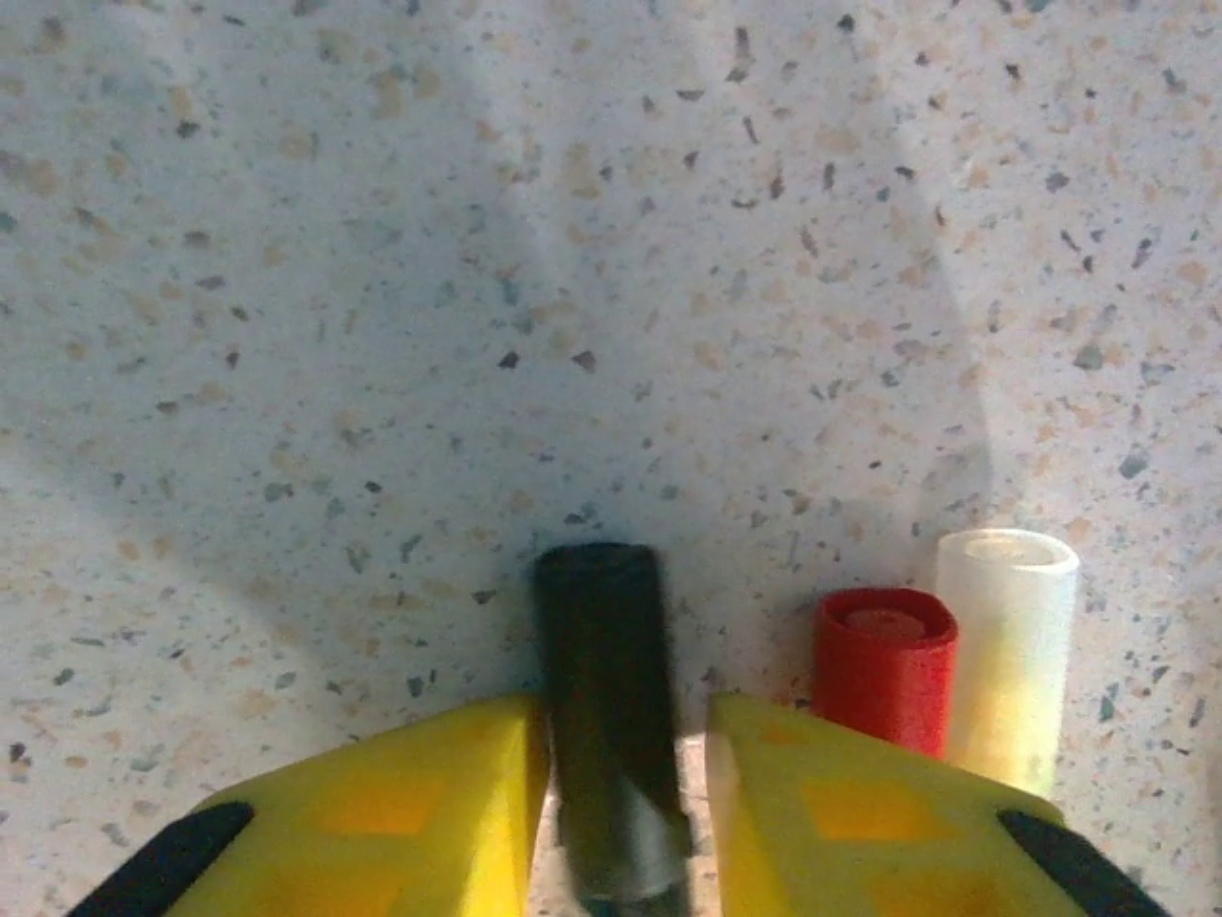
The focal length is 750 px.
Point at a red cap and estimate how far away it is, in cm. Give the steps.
Location: (883, 669)
Edge pixels: (813, 660), (951, 676)
Span in the image = √((951 − 813)² + (676 − 660)²) = 139 px
Physical span ≈ 1.5 cm
Distance from the camera = focal length × physical span ÷ span in the image = 750 × 1.5 ÷ 139 = 8.1 cm
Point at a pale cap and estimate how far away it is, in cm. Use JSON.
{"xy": [1007, 640], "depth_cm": 8.6}
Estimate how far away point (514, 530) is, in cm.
8.7
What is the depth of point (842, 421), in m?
0.092
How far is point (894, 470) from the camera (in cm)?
9.4
